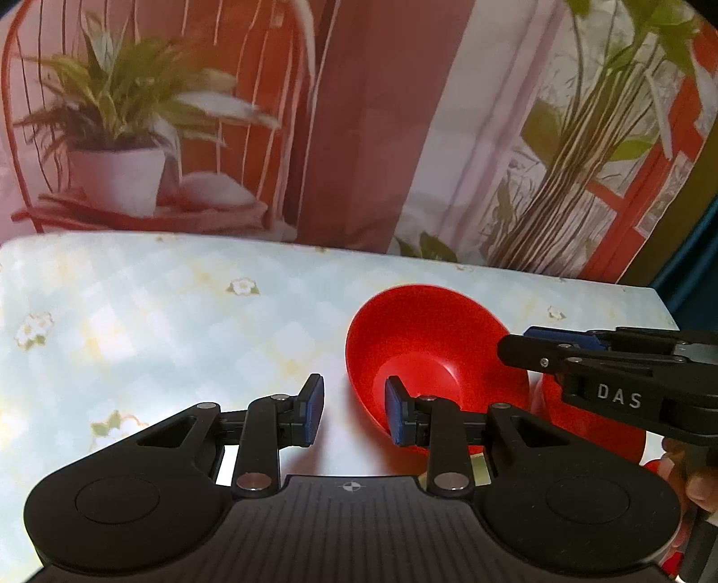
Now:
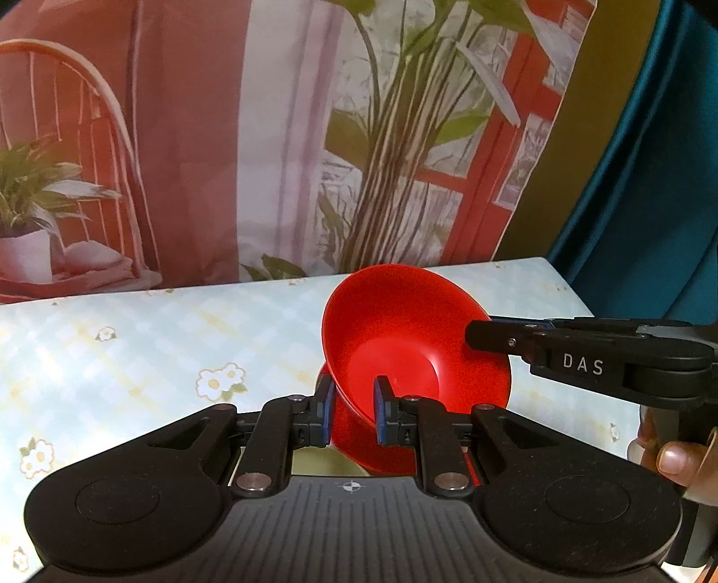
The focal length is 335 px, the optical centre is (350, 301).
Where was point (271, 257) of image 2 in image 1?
[431, 236]
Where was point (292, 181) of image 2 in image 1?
[480, 160]
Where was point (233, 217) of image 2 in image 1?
[406, 182]
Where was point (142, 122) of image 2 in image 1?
[335, 47]
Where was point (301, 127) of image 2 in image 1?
[506, 106]
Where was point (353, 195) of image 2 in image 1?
[531, 190]
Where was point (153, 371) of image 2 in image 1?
[316, 344]
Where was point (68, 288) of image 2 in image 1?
[172, 226]
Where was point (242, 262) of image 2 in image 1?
[398, 235]
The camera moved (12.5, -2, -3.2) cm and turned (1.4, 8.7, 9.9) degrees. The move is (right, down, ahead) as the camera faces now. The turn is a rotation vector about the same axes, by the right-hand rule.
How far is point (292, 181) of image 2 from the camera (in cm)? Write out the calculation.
In image 1: (480, 160)
Lens distortion: too large to triangulate
Estimated depth ≈ 35.4 cm
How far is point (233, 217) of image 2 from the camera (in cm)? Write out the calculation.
In image 1: (406, 182)
Lens distortion: too large to triangulate
Estimated depth ≈ 36.9 cm
